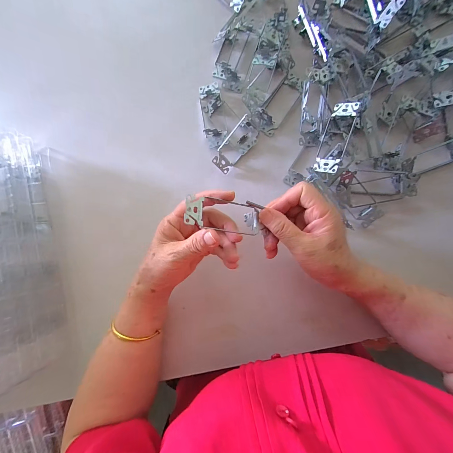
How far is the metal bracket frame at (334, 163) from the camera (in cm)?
33.6
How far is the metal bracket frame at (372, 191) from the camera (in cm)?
33.7
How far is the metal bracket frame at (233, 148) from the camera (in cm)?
35.6
